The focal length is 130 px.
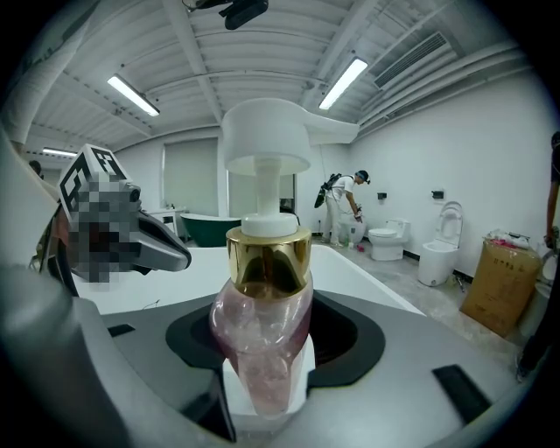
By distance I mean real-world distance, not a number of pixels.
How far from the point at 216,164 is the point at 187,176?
2.551 ft

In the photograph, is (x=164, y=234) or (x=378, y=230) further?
(x=378, y=230)

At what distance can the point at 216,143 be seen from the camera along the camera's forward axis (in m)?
2.711

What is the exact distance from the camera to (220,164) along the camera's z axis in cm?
277.7

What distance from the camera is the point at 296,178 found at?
10.088 ft

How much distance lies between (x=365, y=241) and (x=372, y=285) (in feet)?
9.516

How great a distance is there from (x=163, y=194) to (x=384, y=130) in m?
5.272

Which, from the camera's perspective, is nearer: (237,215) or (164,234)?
(164,234)

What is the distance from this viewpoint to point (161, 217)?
2194 mm

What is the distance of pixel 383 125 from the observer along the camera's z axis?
186.1 centimetres

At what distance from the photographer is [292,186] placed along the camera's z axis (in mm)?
3235

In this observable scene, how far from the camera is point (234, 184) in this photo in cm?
298.9

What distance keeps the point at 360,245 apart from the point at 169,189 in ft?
15.332

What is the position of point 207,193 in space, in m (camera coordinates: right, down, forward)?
(-1.718, -0.753, 2.879)

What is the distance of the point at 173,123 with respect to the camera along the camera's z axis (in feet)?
6.918

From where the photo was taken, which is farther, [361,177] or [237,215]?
[237,215]

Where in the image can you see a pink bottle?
[262,342]

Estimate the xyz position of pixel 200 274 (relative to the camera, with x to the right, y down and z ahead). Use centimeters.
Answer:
(-44.5, 27.7, 65.4)
